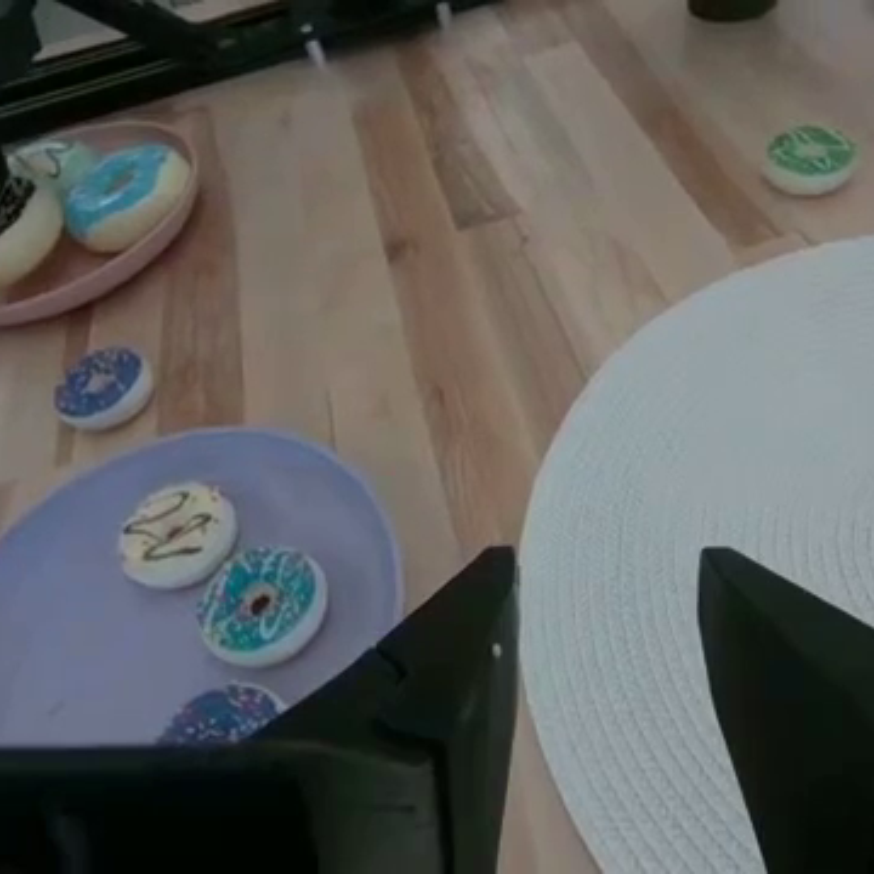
Which half of the frame is the better place to drop a tool that must not touch the part of the pink plate at pixel <76, 275>, left or right?
=> right
If the wrist turned the camera away from the white-iced donut at pixel <178, 532>, would it be turning left or right?
=> right
